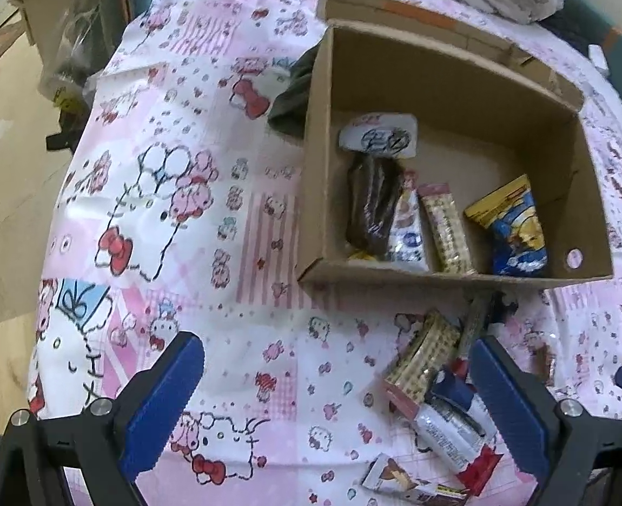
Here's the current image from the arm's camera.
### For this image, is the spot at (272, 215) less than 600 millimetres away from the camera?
Yes.

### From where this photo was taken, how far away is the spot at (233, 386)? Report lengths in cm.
21.8 centimetres.

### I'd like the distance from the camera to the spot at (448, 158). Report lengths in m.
0.319 metres.

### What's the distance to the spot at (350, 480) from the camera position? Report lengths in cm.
19.5 centimetres.

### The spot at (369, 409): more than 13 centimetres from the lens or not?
Yes.

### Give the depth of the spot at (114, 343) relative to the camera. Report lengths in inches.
8.2 inches.

